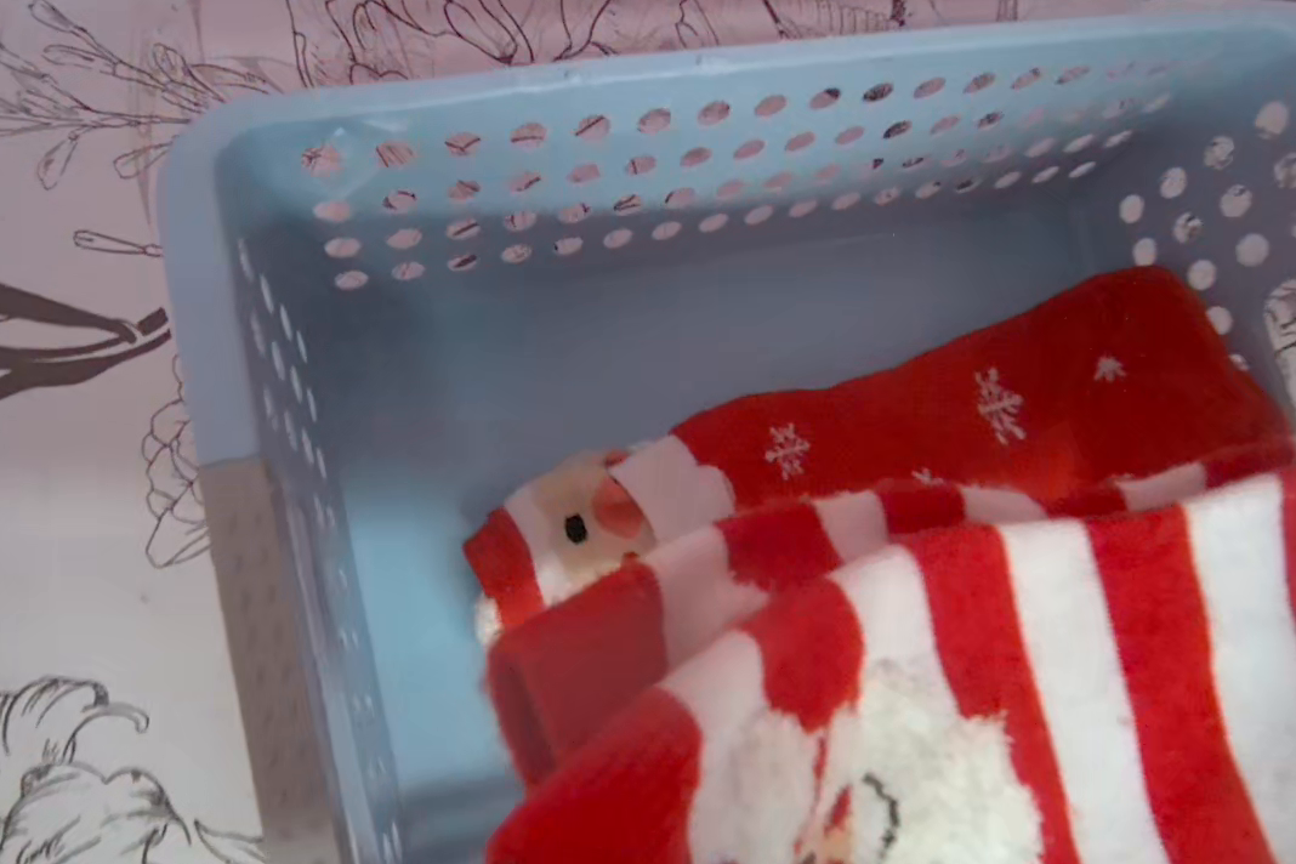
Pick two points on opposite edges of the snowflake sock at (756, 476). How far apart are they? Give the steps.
Real size ≈ 23.2 cm
Edges: (468, 556), (1223, 348)
Size in pixels = √((1223 − 468)² + (556 − 348)²) = 783 px
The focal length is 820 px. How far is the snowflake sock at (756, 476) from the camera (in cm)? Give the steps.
Depth = focal length × real size / size in pixels = 820 × 23.2 / 783 = 24.3 cm
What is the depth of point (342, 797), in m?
0.150
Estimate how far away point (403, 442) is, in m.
0.228
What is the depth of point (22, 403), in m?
0.213
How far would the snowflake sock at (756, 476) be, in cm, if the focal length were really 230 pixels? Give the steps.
Depth = focal length × real size / size in pixels = 230 × 23.2 / 783 = 6.8 cm
